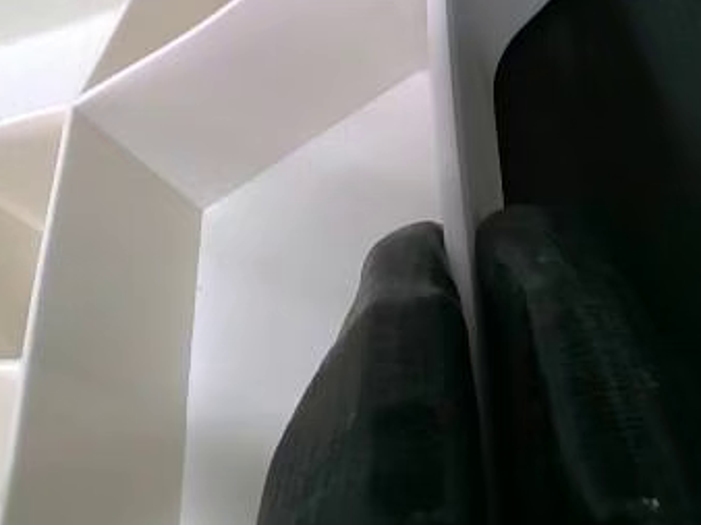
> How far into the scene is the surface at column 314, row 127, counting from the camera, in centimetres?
~14.6 cm
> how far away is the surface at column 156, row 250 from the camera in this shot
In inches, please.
~5.7 in
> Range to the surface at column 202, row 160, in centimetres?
~14.8 cm
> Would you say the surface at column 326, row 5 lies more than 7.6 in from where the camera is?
nope
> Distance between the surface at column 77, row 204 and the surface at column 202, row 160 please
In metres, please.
~0.025 m
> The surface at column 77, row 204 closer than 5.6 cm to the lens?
nope
